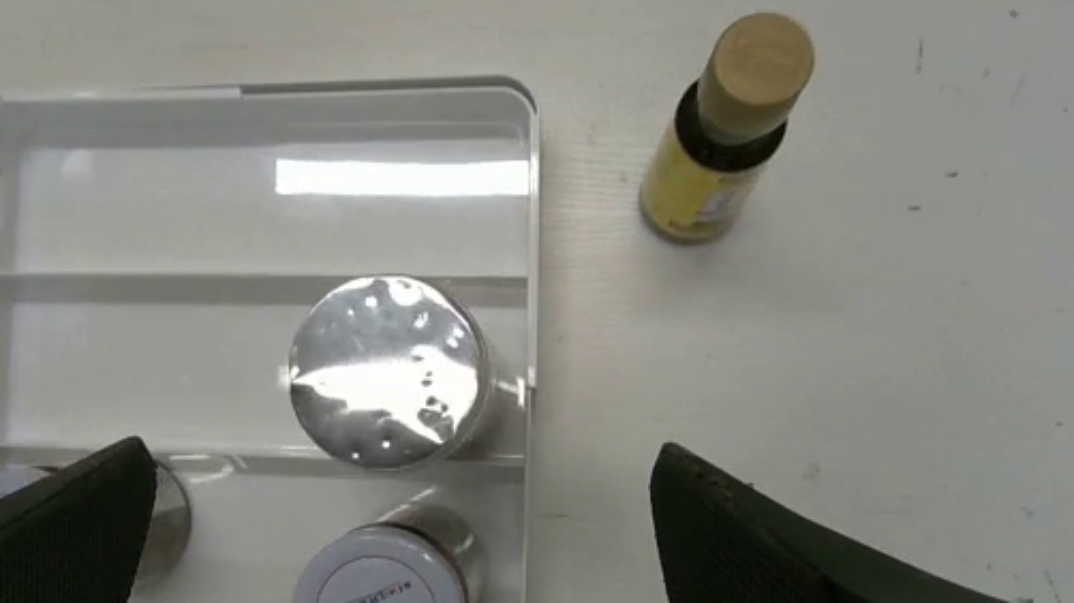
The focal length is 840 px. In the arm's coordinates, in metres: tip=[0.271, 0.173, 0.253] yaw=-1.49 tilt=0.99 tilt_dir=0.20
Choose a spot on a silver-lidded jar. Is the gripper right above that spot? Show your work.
Silver-lidded jar: pixel (386, 370)
Where the gripper would land: (508, 453)
Gap right in the picture ≈ -0.022 m
Gap up in the picture ≈ 0.024 m
Picture right, in the arm's axes = (cos(yaw), sin(yaw)) = (cos(-1.49), sin(-1.49)) = (0.081, -0.997)
Picture up, in the arm's axes = (-sin(yaw), cos(yaw)) = (0.997, 0.081)
Move = gap right × picture right + gap up × picture up = -0.022 × (0.081, -0.997) + 0.024 × (0.997, 0.081) = (0.022, 0.024) m
Goal = tip + move = (0.271, 0.173) + (0.022, 0.024) = (0.293, 0.197) m
Distance to move = √(0.022² + 0.024²) = 0.033 m
Lined up (within 0.02 m)? 0.033 ≥ 0.02, so no
